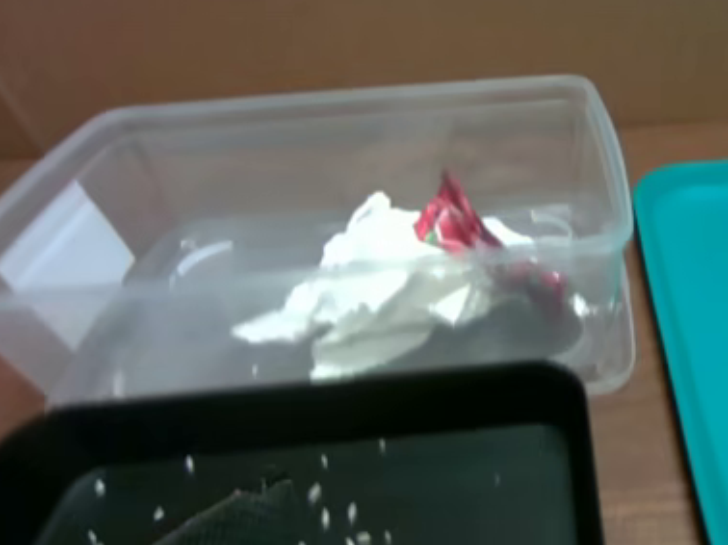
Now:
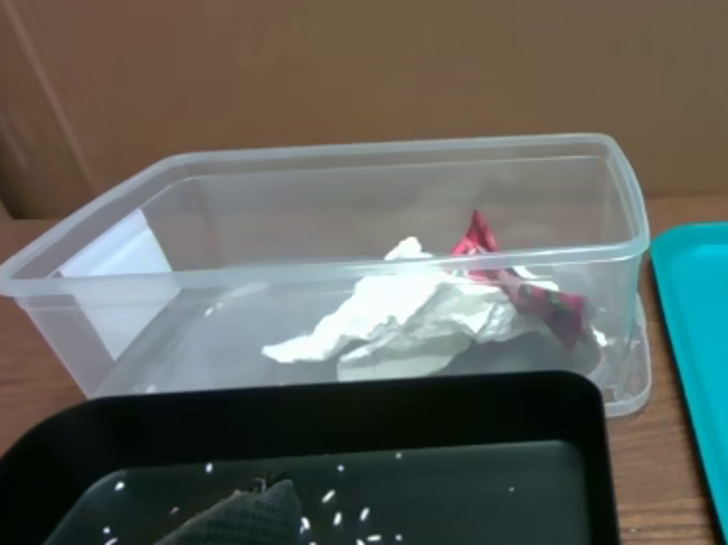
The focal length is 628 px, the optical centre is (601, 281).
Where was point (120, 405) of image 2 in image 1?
[86, 412]
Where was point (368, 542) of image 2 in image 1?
[358, 541]
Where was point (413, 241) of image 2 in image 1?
[381, 197]
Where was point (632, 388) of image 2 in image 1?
[615, 360]
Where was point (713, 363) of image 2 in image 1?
[697, 328]
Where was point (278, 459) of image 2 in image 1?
[259, 450]
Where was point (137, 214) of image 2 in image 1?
[74, 187]
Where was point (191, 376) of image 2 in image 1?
[157, 376]
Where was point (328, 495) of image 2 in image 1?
[314, 490]
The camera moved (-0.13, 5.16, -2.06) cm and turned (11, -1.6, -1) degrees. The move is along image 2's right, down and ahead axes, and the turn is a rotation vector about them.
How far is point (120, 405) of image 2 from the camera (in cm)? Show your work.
Same point in image 1: (86, 412)
Lens distortion: too large to triangulate
Estimated depth ~ 30.1 cm
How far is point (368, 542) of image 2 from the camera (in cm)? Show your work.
Same point in image 1: (358, 541)
Lens distortion: small
Without the rotation = (358, 541) rotated by (-11, 1.6, 1) degrees = (347, 688)
Disparity in y = 688 - 542 = 146 px
Pixels from centre = 688 - 281 = 407 px
Depth = (focal length * move down - pixels from centre * move ahead) / disparity = (628 * 5.16 - 407 * (-2.06)) / 146 = (3240.48 - (-838.42)) / 146 = 4078.9 / 146 = 27.9 cm
